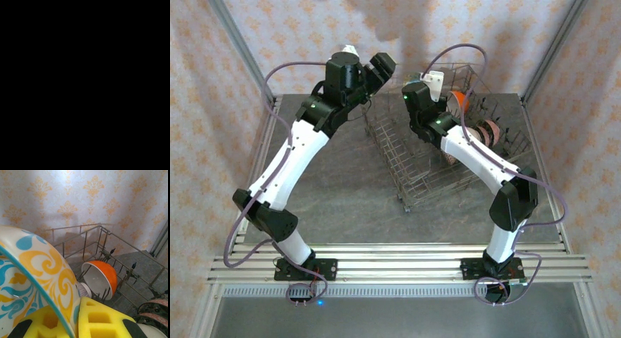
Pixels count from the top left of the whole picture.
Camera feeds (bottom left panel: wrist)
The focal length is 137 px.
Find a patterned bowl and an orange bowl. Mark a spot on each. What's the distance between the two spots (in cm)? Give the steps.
Patterned bowl: at (5, 275), depth ≈ 13.0 cm
Orange bowl: at (101, 279), depth ≈ 38.5 cm
Gap across the image ≈ 14.8 cm
Depth gap = 38.5 - 13.0 = 25.5 cm
Straight-line distance = √(gap across the image² + depth gap²) = √(14.8² + 25.5²) = 29.5 cm
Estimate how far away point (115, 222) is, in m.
0.47
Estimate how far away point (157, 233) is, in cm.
57.7
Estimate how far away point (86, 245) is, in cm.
50.8
